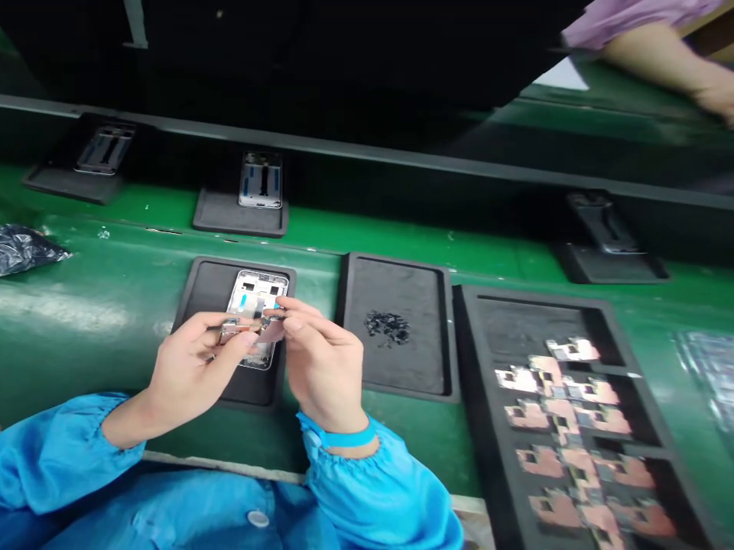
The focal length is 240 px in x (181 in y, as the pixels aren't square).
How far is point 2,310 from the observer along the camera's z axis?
0.433ft

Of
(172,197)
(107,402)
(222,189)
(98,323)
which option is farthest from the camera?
(222,189)

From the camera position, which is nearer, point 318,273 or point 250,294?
point 250,294

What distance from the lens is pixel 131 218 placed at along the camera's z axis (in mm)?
266

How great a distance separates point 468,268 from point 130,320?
1.917 ft

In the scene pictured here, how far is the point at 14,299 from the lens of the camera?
0.144 m

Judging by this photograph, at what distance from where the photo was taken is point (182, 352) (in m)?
0.153

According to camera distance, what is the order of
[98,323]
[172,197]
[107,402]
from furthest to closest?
1. [172,197]
2. [98,323]
3. [107,402]

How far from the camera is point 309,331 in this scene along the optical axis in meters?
0.216

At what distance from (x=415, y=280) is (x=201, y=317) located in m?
0.370

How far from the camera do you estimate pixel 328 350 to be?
8.89 inches

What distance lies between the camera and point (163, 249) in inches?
11.10

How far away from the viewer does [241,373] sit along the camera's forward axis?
289mm

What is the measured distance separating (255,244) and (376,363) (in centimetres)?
28.3

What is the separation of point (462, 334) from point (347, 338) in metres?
0.263

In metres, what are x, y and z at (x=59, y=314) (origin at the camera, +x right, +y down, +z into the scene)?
(-0.381, 0.081, 0.176)

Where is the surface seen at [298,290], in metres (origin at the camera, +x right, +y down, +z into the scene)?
(-0.090, 0.033, 0.389)

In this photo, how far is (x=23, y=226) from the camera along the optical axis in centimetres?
14.3

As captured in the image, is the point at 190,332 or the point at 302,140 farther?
the point at 302,140

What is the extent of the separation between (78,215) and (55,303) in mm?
196

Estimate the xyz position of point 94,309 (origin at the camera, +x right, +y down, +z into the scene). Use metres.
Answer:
(-0.342, 0.072, 0.207)

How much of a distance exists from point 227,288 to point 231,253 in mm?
78
